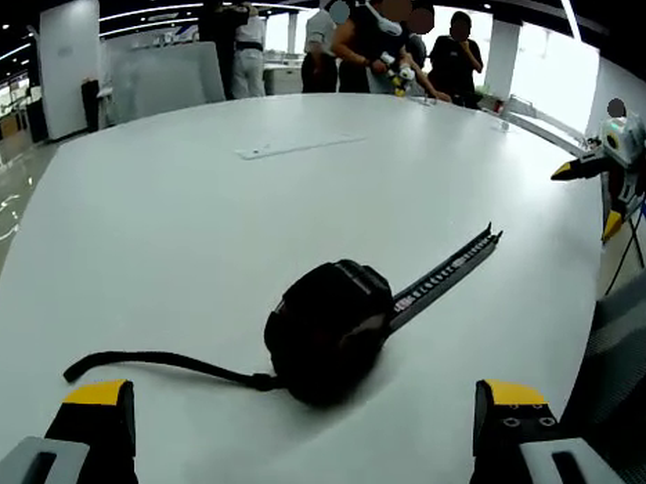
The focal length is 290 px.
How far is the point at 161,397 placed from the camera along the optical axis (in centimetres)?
16.8

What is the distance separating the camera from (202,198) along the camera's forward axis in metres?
0.392

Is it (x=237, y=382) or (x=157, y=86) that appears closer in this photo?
(x=237, y=382)

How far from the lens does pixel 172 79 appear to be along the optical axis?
2.979 feet

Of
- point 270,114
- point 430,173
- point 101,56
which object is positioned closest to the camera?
point 430,173

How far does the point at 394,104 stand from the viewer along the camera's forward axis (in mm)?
1218

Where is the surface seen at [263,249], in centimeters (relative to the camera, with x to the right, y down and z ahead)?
(-6.4, 0.8, 31.3)

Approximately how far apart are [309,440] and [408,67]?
1790 millimetres

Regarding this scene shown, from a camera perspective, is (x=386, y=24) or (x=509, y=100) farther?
(x=509, y=100)

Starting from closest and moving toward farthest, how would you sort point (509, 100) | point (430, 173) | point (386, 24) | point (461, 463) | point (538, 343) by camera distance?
1. point (461, 463)
2. point (538, 343)
3. point (430, 173)
4. point (386, 24)
5. point (509, 100)

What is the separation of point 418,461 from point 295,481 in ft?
0.272

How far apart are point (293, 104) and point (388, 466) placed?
1.064 m

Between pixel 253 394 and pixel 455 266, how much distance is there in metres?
0.242

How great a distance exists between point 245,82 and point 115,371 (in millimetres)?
2645

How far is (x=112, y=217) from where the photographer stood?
34.1 cm

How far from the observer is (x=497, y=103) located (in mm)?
4070

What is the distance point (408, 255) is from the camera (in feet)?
1.076

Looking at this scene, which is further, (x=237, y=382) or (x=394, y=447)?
(x=237, y=382)

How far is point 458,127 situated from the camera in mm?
1008

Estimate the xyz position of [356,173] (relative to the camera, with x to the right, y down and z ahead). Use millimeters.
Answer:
(57, -119, 497)

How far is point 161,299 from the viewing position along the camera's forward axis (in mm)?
242

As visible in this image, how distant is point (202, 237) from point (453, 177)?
47.9 cm

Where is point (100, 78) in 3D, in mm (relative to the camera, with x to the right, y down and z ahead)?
(-3280, -2503, 2903)
